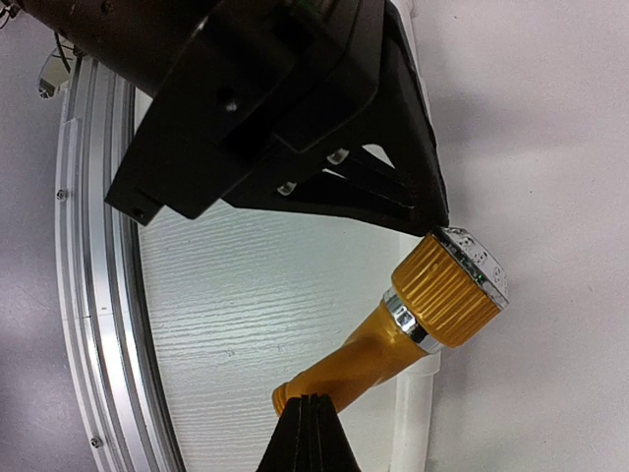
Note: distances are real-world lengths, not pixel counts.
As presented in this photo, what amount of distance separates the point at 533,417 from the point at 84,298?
40.2cm

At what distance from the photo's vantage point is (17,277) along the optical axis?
28.3cm

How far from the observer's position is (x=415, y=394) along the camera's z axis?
20.3 cm

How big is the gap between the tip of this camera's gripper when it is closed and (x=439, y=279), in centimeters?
5.4

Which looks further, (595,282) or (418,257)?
(595,282)

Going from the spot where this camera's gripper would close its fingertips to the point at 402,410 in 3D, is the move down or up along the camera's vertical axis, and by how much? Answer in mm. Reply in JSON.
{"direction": "down", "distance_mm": 67}

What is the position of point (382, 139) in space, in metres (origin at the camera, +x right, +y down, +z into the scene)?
(0.018, -0.023, 0.077)

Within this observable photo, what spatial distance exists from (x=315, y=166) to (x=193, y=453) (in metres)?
0.27

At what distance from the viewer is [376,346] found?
10.6cm

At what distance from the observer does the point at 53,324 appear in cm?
26.5

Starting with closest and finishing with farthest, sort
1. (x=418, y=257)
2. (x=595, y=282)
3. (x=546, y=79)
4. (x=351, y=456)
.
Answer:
1. (x=351, y=456)
2. (x=418, y=257)
3. (x=595, y=282)
4. (x=546, y=79)

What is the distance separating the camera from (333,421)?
76 millimetres

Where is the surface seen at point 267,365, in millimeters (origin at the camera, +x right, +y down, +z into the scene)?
(-30, 97, 242)

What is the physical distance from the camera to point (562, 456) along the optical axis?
0.19 metres

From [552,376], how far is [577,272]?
87 mm

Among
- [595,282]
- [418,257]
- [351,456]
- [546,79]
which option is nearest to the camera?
[351,456]

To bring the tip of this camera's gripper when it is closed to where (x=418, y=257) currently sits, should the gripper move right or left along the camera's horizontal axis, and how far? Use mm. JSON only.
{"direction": "right", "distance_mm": 34}

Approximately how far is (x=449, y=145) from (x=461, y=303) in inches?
7.48

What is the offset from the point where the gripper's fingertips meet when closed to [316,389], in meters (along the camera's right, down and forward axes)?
(0.001, -0.004, 0.004)

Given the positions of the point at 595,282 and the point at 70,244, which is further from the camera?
the point at 70,244

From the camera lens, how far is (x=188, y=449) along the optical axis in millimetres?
241

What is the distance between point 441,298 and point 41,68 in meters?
0.52

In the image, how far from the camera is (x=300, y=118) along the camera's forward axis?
0.06 m

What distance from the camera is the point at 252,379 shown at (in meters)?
0.24

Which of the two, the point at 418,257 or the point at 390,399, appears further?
the point at 390,399

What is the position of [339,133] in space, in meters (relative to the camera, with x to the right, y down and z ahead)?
(0.007, -0.024, 0.075)

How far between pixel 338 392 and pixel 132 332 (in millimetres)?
221
